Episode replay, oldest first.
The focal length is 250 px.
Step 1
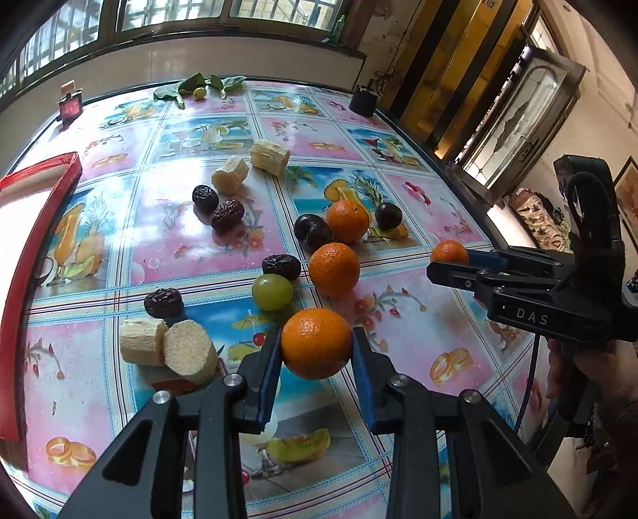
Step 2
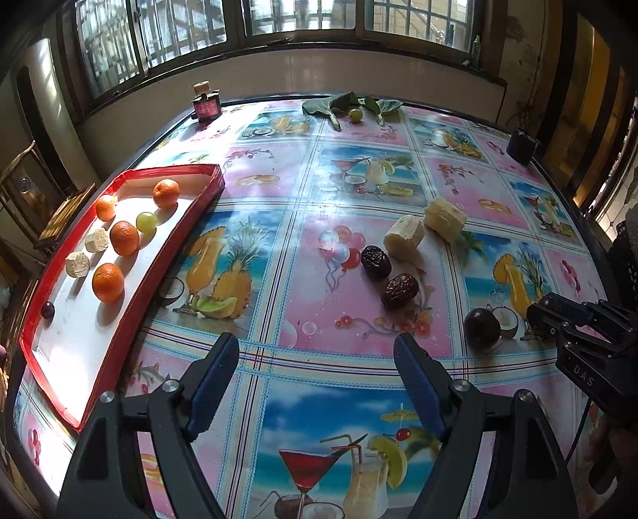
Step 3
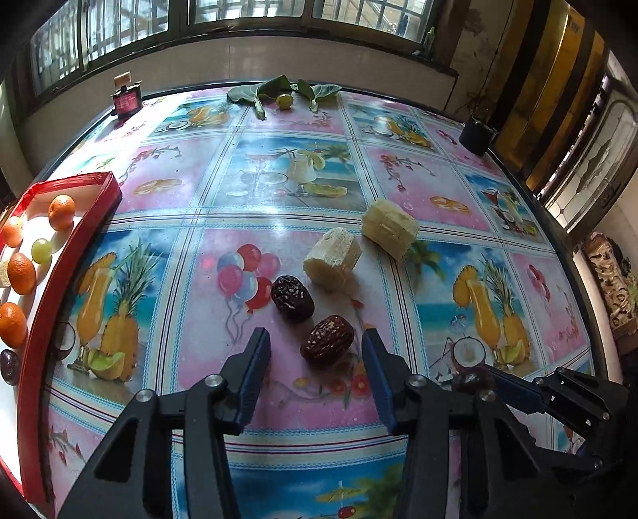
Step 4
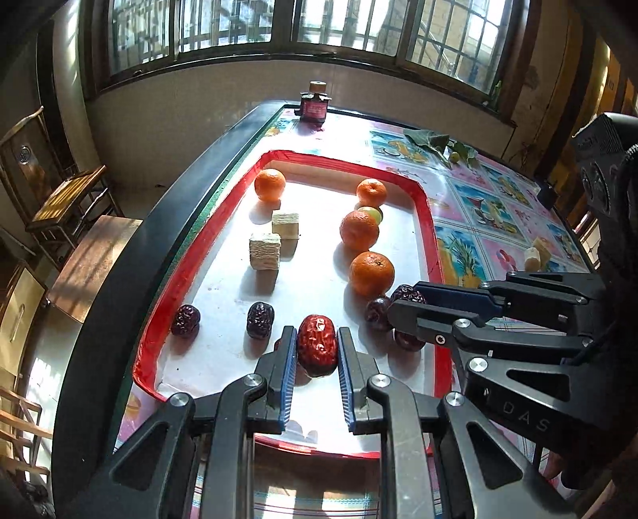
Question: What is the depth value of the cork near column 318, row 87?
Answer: That's 397 millimeters.

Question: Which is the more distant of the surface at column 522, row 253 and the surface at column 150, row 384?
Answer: The surface at column 522, row 253 is the more distant one.

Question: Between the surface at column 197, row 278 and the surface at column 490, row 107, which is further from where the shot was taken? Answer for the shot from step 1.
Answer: It's the surface at column 490, row 107.

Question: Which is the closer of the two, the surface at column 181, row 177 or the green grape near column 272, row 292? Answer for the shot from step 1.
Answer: It looks like the green grape near column 272, row 292 is nearer.

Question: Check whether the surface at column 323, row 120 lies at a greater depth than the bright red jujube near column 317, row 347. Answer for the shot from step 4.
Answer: yes

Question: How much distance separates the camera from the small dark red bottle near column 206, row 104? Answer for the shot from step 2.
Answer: 390 millimeters, roughly.

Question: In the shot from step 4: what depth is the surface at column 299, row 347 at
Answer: The depth is 119 millimeters.

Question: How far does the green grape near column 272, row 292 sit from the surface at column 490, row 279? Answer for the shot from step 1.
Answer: About 139 millimeters, straight-line.

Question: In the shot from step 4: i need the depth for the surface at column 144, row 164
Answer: It's 1263 millimeters away.

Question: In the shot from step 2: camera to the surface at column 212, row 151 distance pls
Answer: Approximately 327 millimeters.

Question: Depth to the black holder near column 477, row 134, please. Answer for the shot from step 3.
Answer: Somewhere near 314 millimeters.

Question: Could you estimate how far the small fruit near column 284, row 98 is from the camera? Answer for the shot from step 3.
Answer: It's 292 millimeters away.

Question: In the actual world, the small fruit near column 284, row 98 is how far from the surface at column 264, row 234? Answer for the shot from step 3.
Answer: Looks like 255 millimeters.

